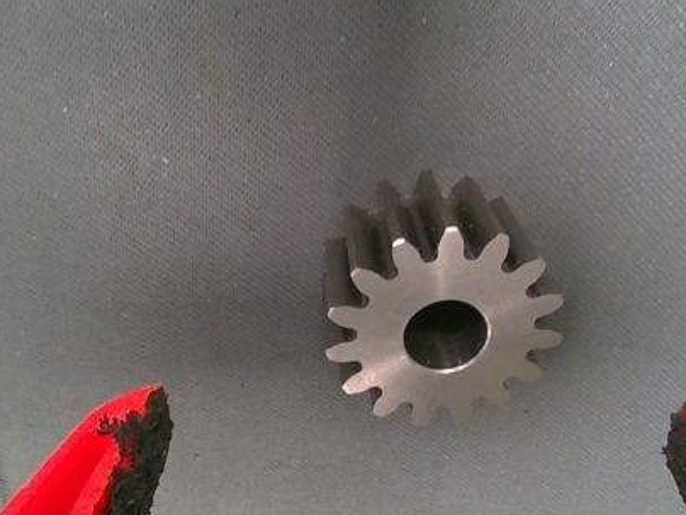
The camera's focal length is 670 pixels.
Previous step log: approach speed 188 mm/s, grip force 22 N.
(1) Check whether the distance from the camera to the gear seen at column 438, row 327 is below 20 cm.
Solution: Yes.
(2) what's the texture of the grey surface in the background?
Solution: fine woven-looking texture
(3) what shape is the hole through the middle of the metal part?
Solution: round, seen at an angle
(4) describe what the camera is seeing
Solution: A silver metal spur gear with a central bore sits on a grey textured surface, with red and black gripper fingers at the lower edges of the view.
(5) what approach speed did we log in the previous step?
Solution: The logged approach speed was 188 mm/s.
